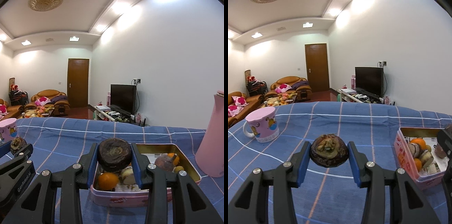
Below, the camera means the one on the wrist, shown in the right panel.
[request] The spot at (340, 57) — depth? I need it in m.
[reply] 3.0
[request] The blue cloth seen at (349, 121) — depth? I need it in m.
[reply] 0.3
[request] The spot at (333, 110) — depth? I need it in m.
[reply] 0.3
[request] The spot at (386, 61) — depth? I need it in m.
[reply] 1.4
